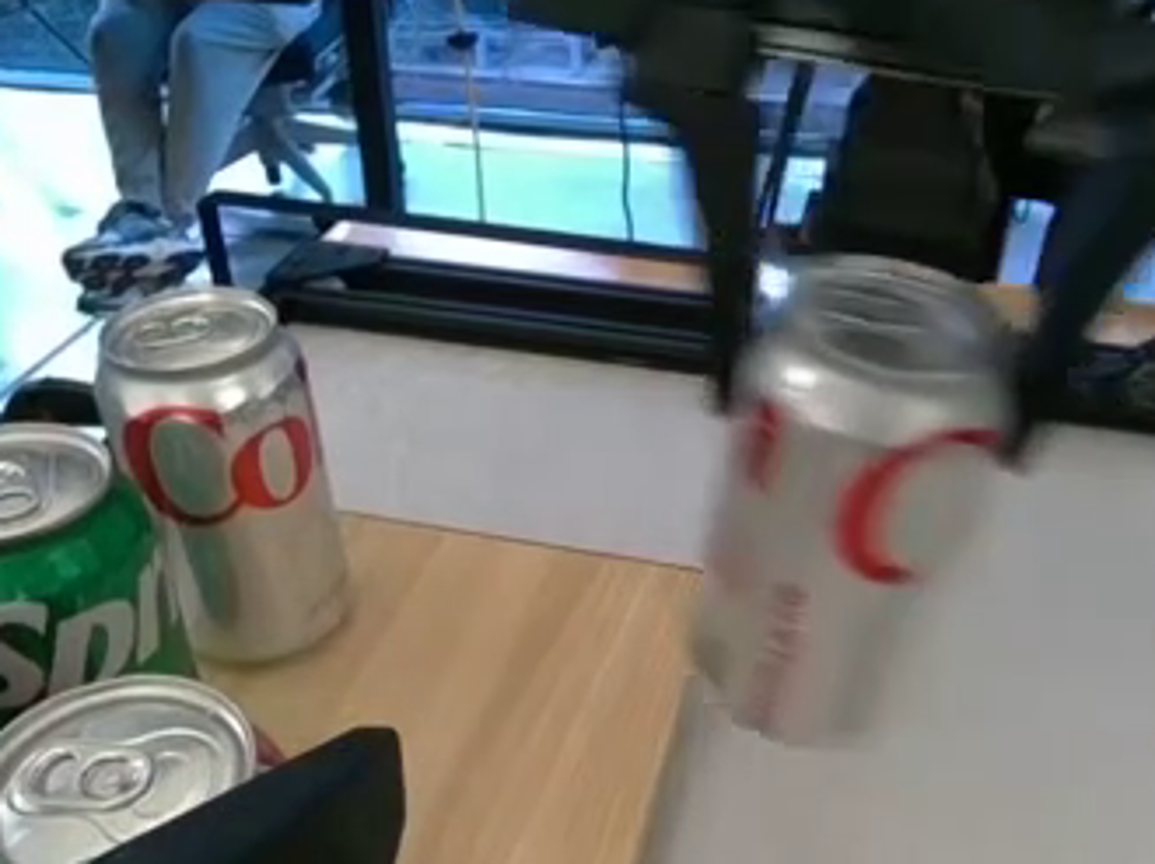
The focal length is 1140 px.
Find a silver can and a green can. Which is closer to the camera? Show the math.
Silver can: pixel (201, 379), depth ≈ 33.8 cm
Green can: pixel (29, 589), depth ≈ 27.2 cm
Comparison: 27.2 < 33.8
Closer: green can
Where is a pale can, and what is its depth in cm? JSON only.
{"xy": [138, 746], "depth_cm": 21.9}
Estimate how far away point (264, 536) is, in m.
0.371
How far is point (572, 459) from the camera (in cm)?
59.3
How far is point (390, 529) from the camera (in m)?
0.467
